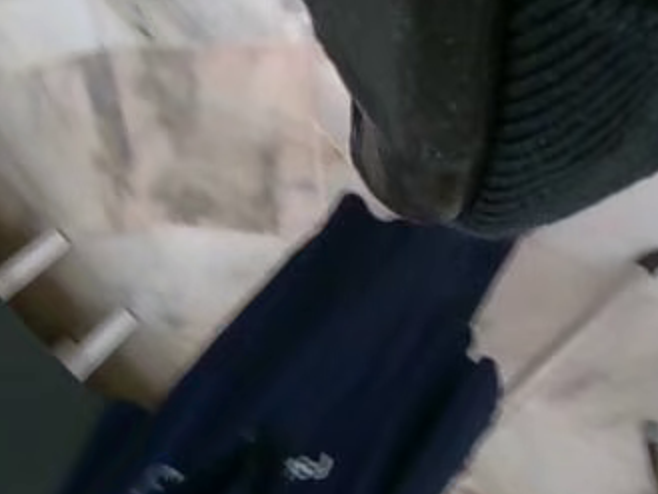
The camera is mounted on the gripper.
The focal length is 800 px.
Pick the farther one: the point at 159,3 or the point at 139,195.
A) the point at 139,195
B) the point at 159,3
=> A)
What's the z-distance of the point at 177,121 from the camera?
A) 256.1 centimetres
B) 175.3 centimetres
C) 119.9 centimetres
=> C)
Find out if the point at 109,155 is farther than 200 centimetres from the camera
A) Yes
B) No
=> B)
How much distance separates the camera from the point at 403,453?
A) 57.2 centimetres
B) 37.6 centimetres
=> A)
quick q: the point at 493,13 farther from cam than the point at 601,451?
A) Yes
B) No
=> B)
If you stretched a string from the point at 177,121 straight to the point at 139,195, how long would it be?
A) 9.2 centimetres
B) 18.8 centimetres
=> B)
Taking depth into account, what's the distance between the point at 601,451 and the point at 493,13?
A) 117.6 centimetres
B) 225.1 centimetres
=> A)
